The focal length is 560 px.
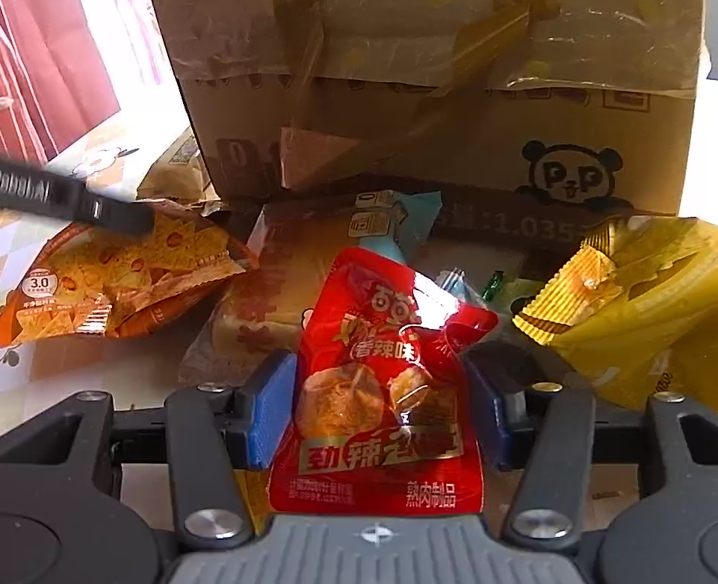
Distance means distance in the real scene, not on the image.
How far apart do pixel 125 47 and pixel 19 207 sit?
557 mm

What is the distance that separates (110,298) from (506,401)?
0.673ft

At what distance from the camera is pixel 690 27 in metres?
0.165

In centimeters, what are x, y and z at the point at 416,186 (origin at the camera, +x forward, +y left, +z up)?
(28.3, -3.0, 5.4)

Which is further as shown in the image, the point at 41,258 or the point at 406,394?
the point at 41,258

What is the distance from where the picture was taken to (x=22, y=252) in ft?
1.309

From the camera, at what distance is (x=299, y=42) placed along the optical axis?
253mm

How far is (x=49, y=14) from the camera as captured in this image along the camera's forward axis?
51.2cm

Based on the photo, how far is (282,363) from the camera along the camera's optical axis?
123 mm

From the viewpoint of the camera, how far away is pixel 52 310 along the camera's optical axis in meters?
0.231

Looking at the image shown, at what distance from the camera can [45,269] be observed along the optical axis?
0.244 m

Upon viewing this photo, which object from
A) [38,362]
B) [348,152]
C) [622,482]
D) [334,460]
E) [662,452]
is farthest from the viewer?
[38,362]

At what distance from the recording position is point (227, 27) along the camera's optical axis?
0.883 ft

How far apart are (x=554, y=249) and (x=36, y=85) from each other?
0.575 m

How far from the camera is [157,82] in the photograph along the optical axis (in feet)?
2.252

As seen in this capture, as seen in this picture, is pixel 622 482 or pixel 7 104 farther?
pixel 7 104

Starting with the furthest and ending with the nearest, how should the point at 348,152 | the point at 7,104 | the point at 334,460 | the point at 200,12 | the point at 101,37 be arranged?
the point at 101,37 > the point at 7,104 > the point at 200,12 > the point at 348,152 > the point at 334,460

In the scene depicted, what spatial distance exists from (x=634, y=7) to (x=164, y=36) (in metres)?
0.261

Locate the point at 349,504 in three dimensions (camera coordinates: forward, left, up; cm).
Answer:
(12.7, 0.3, -5.1)

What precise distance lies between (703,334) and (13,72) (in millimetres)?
650

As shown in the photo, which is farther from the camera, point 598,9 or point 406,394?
point 598,9

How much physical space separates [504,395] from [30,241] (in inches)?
17.10

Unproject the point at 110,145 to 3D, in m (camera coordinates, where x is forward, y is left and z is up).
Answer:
(0.519, 0.257, 0.145)
